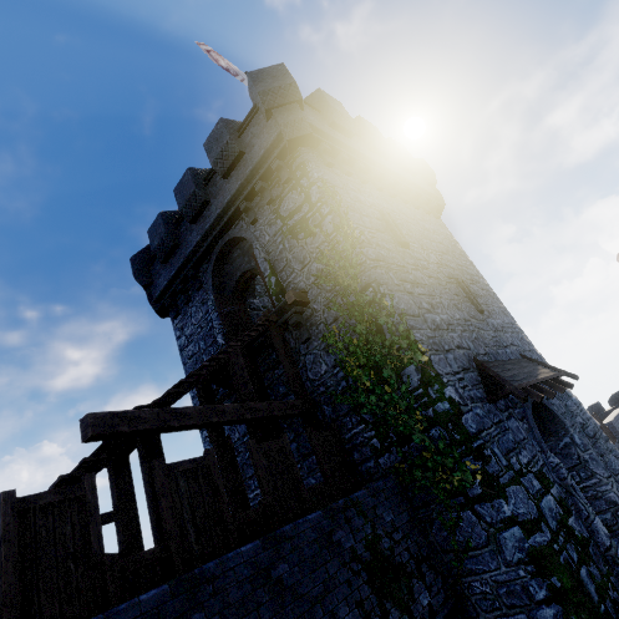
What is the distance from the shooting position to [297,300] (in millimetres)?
11566

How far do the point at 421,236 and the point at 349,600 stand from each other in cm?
1200

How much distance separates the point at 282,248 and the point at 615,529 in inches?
514

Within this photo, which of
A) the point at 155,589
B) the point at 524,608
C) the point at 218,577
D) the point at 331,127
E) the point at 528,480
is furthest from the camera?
the point at 331,127

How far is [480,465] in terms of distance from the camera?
850 cm

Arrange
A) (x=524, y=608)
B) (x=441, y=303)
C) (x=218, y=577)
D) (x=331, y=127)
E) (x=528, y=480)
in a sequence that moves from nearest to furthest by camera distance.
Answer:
(x=218, y=577), (x=524, y=608), (x=528, y=480), (x=441, y=303), (x=331, y=127)

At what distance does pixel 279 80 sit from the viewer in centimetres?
1291

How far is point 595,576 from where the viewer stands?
336 inches

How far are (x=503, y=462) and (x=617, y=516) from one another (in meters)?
6.25

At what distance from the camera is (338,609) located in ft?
21.6

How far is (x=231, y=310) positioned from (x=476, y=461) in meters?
9.67

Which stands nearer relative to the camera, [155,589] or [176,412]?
[155,589]

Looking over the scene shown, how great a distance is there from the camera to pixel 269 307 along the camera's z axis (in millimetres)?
19919

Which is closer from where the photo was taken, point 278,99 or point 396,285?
point 396,285

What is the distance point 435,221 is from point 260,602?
16.3m

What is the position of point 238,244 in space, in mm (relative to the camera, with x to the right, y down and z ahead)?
(-2761, -2604, 15545)

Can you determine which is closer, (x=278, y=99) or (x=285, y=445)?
(x=285, y=445)

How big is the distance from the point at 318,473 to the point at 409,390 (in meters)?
3.87

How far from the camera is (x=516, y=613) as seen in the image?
7878 millimetres

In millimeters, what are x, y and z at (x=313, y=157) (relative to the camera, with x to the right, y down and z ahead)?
(127, -5025, 12706)

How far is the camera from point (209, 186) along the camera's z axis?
50.6ft

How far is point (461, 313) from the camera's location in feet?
42.3

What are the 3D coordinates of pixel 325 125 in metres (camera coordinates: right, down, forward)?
(0.60, -6.79, 14.08)
